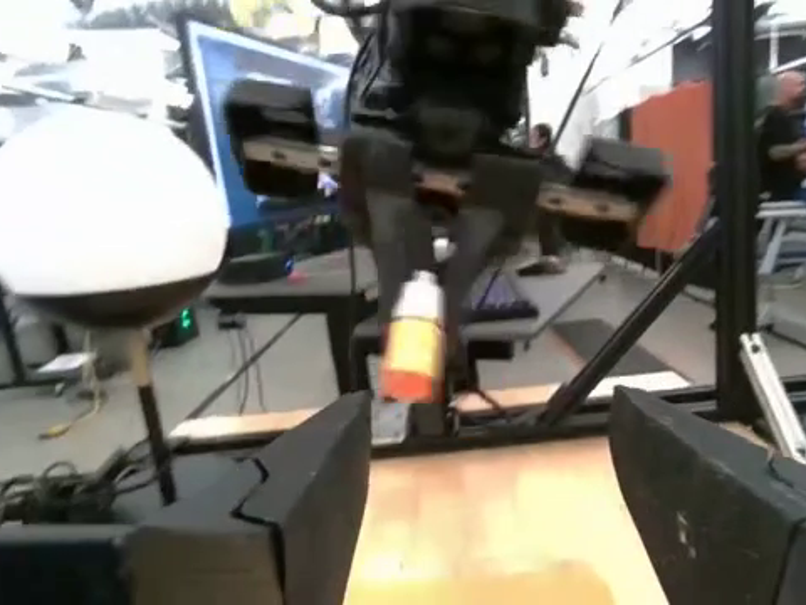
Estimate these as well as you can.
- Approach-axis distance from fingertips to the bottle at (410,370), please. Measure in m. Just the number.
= 0.050
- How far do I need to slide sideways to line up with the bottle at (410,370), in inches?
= left: 0.7
